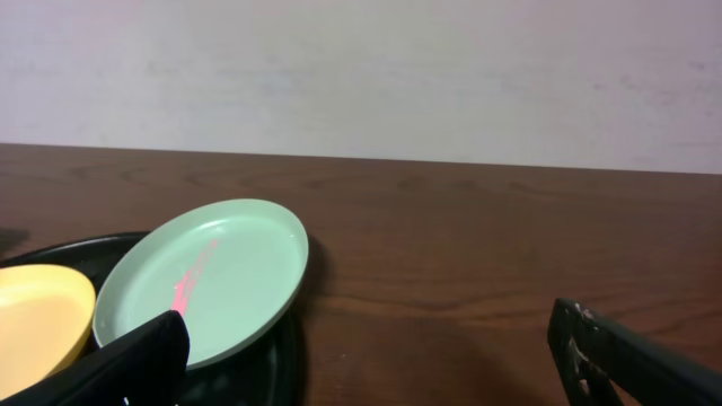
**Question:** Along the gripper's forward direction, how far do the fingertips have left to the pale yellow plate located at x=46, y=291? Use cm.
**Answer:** 19.6

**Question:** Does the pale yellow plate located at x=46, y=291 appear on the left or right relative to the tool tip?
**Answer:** left

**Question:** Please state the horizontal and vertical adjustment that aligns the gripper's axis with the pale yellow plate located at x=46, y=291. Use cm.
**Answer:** left: 28.8, down: 14.3

